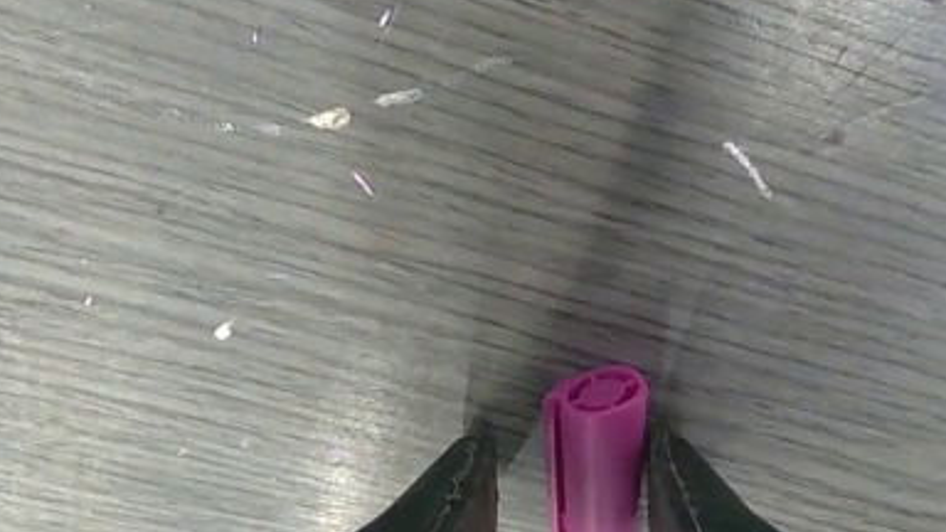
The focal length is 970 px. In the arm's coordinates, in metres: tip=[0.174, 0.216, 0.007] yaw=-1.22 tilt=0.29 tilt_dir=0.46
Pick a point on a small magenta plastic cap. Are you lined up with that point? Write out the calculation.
Small magenta plastic cap: at (597, 481)
Spot straight below the gripper: (563, 447)
Offset right in the picture ≈ 0.005 m
Offset up in the picture ≈ 0.000 m
Picture right, in the arm's axes = (cos(yaw), sin(yaw)) = (cos(-1.22), sin(-1.22)) = (0.344, -0.939)
Picture up, in the arm's axes = (-sin(yaw), cos(yaw)) = (0.939, 0.344)
Move = offset right × picture right + offset up × picture up = 0.005 × (0.344, -0.939) + 0.000 × (0.939, 0.344) = (0.002, -0.005) m
Target = tip + move = (0.174, 0.216) + (0.002, -0.005) = (0.176, 0.211) m
Distance to move = √(0.002² + (-0.005)²) = 0.005 m
Lined up (within 0.02 m)? 0.005 < 0.02, so yes
